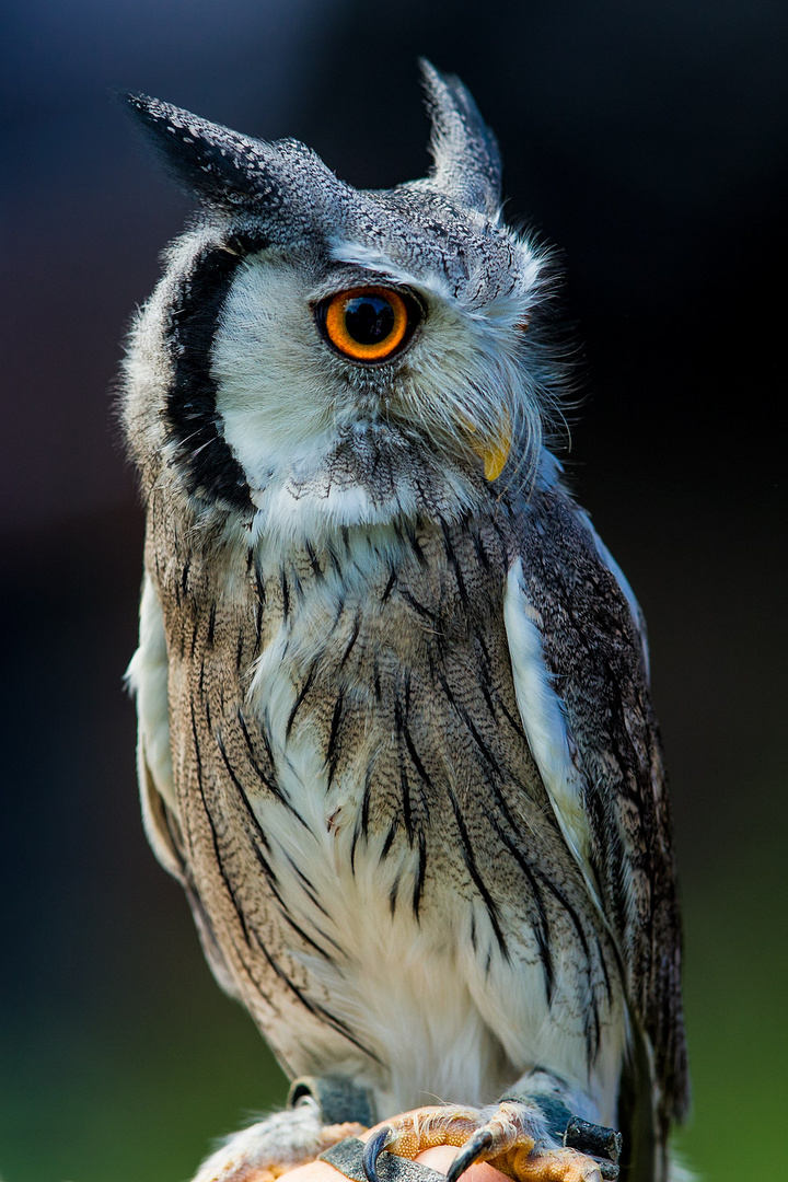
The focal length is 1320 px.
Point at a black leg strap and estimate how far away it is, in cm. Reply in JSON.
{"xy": [336, 1098], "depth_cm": 25.4}
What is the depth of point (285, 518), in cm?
20.3
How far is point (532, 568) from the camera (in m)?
0.21
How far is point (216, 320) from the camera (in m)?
0.20
